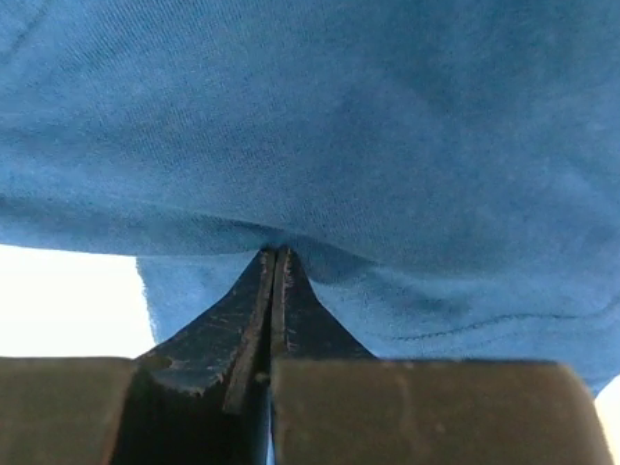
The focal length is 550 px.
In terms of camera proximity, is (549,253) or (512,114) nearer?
(512,114)

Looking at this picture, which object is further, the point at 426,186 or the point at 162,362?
the point at 426,186

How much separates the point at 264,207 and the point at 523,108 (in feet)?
0.226

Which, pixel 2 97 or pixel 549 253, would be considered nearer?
pixel 2 97

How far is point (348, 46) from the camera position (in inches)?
4.68

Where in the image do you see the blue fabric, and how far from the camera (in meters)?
(397, 46), 0.121 meters

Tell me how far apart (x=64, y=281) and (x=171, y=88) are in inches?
2.79

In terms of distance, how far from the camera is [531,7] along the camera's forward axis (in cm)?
11.8

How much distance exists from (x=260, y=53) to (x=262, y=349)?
63 mm

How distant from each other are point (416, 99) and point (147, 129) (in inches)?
2.49

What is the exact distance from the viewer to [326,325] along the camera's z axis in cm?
9.5

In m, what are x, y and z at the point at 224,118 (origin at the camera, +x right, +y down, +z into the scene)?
(-0.019, -0.026, 0.122)

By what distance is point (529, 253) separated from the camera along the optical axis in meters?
0.157

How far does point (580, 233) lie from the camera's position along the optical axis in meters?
0.158

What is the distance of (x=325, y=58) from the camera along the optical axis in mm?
119

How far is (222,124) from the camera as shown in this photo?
12.2 cm

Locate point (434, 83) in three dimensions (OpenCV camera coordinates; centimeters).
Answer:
(3.0, -3.5, 12.8)

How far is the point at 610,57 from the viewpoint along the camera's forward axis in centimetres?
12.8
